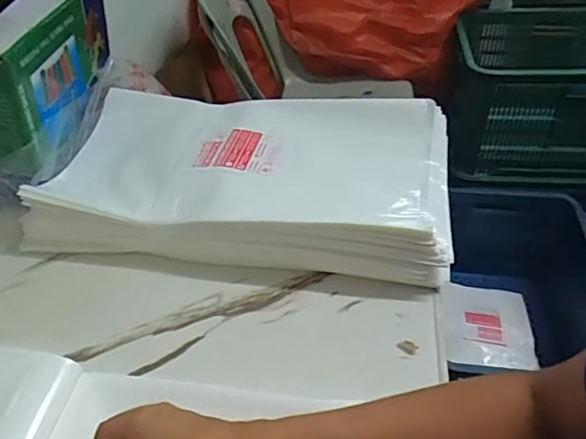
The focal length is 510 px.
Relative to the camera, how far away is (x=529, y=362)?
1.175 meters

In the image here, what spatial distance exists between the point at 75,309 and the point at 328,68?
1.013m

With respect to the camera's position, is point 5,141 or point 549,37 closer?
point 5,141

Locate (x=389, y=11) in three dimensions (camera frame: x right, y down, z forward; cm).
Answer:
(23.6, -51.2, 126.8)

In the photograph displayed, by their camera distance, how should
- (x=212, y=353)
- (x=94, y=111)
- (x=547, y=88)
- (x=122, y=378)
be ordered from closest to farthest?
1. (x=122, y=378)
2. (x=212, y=353)
3. (x=94, y=111)
4. (x=547, y=88)

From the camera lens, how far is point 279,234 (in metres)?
0.534

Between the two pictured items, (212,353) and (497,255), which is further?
(497,255)

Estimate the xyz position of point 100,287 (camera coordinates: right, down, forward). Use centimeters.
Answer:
(-22.0, 7.7, 57.5)

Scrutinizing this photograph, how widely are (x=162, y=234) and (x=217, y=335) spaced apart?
0.127 meters

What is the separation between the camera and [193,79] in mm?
1508

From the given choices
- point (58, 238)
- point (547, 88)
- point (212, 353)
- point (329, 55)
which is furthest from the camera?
point (329, 55)

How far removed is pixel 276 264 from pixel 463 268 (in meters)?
1.014

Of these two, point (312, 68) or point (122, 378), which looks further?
point (312, 68)

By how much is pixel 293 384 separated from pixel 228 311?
11.2cm

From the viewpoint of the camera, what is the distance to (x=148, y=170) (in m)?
0.618

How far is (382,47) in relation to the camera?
1.308 m

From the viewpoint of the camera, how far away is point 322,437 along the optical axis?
1.099 feet

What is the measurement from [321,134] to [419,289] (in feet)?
0.750

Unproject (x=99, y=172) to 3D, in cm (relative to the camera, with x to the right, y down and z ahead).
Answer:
(-23.7, -5.8, 61.6)

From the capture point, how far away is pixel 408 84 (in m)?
1.371

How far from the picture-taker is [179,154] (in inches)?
25.05

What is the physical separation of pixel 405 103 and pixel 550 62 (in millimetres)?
940

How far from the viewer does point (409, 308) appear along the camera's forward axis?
52.7cm
